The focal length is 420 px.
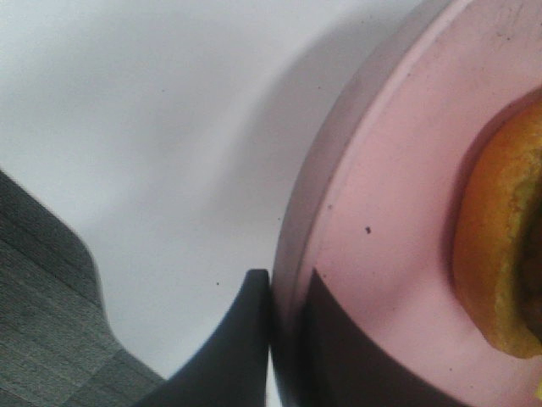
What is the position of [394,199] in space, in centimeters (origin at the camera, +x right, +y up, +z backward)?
(3.4, -0.3, -11.7)

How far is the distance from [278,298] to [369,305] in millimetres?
34

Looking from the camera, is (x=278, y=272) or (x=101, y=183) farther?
(x=101, y=183)

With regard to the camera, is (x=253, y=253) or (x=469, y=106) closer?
(x=469, y=106)

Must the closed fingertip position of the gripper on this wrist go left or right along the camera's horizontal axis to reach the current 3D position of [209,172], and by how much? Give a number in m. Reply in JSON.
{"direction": "left", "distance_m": 0.028}

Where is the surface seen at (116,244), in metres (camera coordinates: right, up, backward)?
(-0.065, -0.023, -0.178)

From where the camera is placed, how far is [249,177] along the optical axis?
19.9 cm

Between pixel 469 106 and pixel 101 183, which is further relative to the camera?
pixel 101 183

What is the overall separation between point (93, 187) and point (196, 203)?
44 millimetres

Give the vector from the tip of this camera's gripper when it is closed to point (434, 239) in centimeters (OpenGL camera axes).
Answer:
(5.0, 1.6, -1.0)

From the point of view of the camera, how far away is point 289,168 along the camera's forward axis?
0.682 feet

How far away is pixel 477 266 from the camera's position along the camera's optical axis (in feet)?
0.42

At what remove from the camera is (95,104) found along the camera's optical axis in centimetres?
15.6

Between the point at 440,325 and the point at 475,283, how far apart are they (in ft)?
0.06

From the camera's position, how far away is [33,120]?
14.9 cm

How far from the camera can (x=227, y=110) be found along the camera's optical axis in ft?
0.60

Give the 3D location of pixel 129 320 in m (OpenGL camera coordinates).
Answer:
(-0.064, -0.060, -0.193)

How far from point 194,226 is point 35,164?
0.07 meters

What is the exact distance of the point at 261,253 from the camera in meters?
0.22

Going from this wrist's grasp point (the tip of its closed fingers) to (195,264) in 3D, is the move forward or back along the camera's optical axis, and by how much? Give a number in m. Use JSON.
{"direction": "forward", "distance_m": 0.079}

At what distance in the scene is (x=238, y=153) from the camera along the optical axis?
0.629 feet

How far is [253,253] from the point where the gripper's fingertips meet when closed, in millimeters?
95

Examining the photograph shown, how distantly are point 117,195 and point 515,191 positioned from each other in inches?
5.53

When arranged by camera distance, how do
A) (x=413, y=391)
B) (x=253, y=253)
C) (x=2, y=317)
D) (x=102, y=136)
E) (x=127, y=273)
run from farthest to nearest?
(x=2, y=317) > (x=253, y=253) > (x=127, y=273) > (x=102, y=136) > (x=413, y=391)

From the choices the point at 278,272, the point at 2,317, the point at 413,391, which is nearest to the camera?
the point at 413,391

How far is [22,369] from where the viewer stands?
82.1cm

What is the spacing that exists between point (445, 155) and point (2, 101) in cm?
14.2
